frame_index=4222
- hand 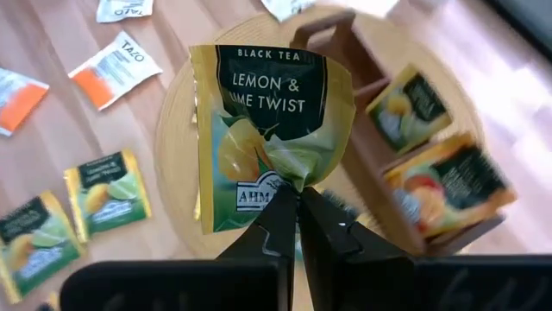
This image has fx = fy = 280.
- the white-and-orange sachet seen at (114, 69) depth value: 0.316 m.
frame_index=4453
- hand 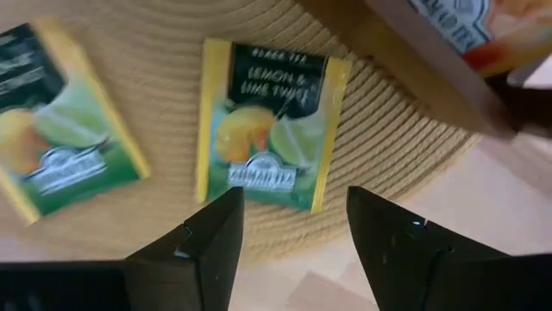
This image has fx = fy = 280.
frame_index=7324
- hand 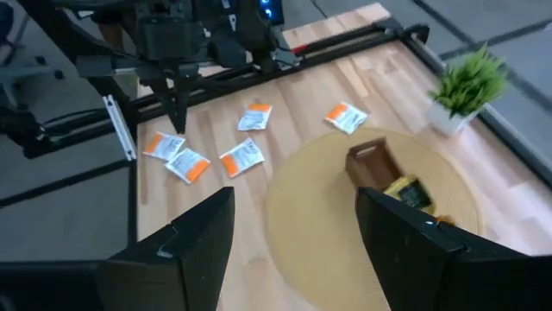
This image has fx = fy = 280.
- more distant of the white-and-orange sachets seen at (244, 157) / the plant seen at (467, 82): The white-and-orange sachets.
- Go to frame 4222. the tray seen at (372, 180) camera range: 0.256 m.
